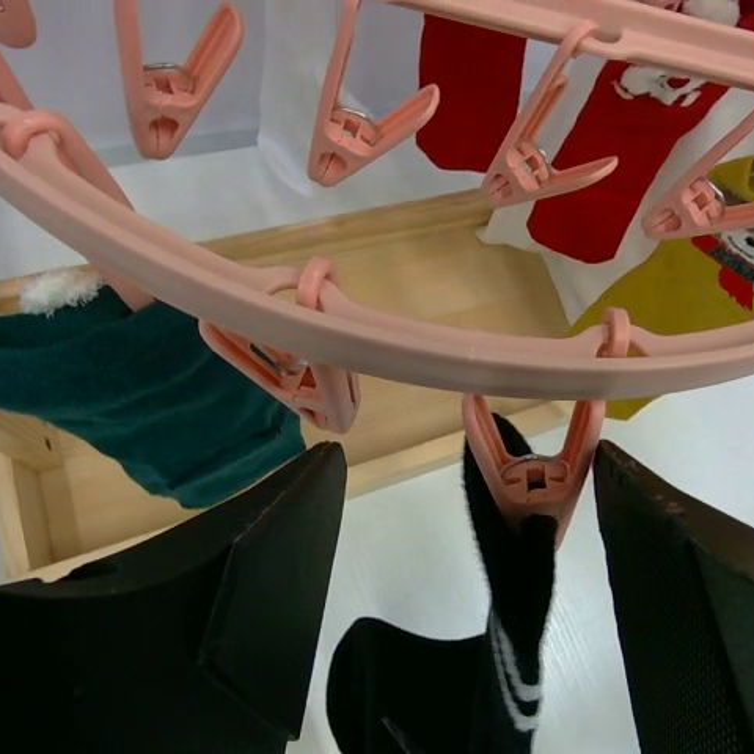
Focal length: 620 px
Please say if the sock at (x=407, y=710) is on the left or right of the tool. left
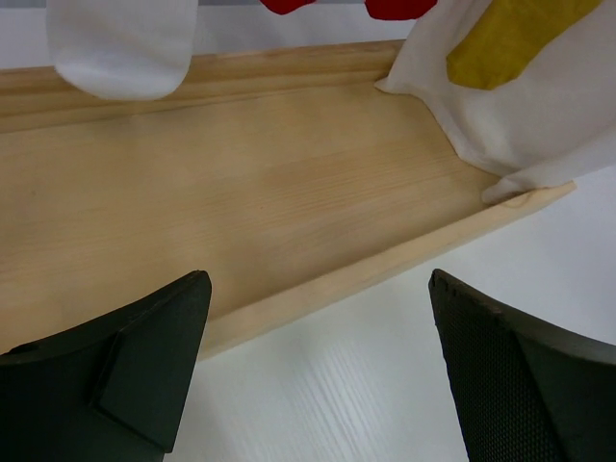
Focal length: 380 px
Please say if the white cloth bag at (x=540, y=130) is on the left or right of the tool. right
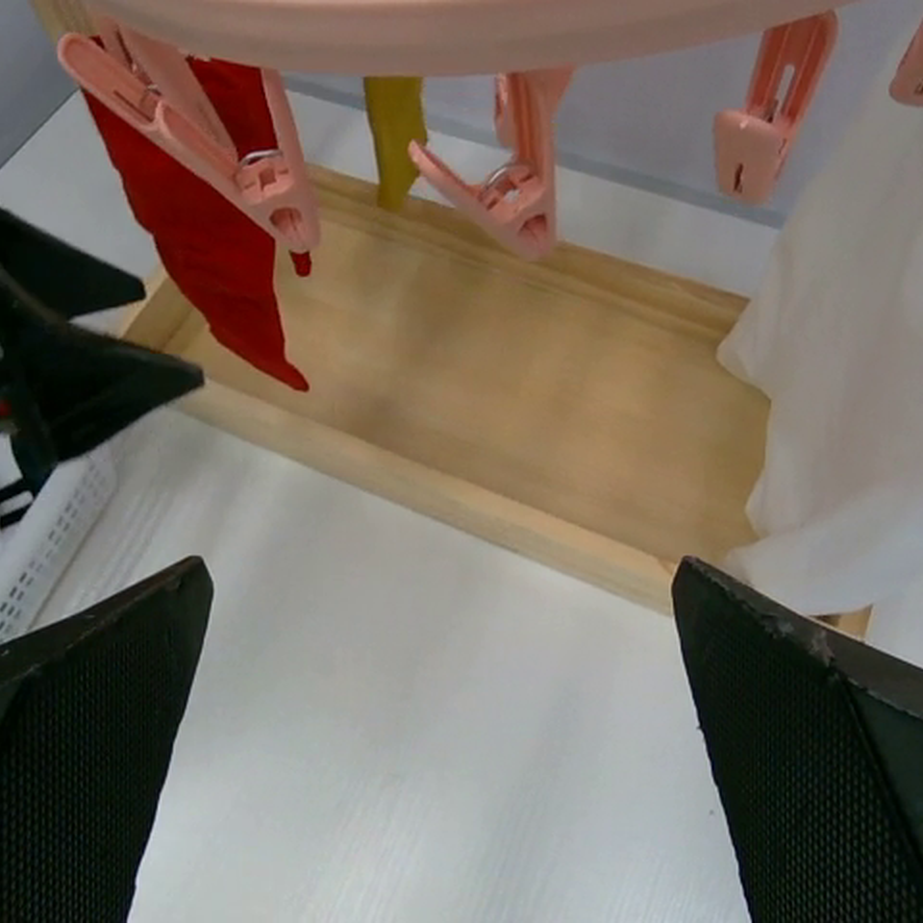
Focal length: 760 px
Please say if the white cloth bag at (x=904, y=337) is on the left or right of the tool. right
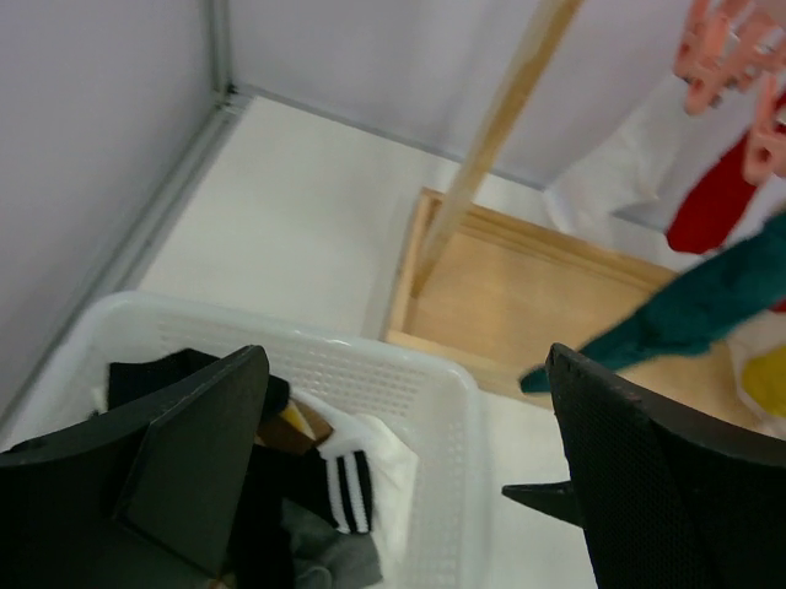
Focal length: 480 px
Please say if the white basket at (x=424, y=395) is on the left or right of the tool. right
